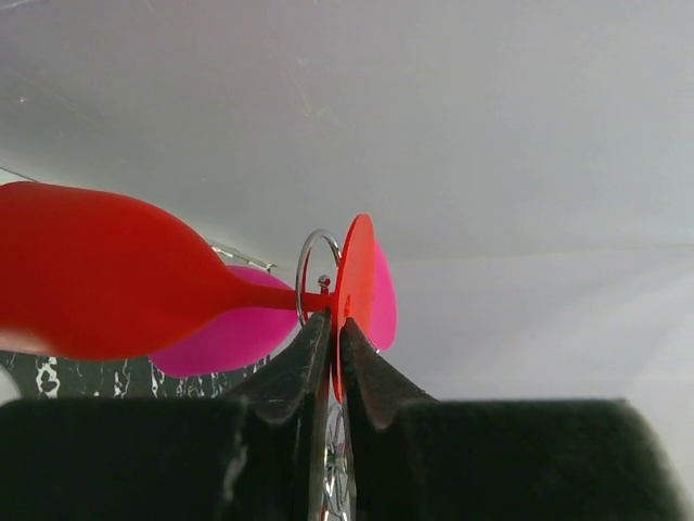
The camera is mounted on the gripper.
The distance from the camera to the spot at pixel (111, 271) exceeds that to the spot at pixel (185, 464) by one hundred forty-one millimetres.
From the lens, the spot at pixel (65, 289) is about one hundred sixty-seven millimetres away.
The distance between the lens and the spot at pixel (278, 379) is eighty-six millimetres.
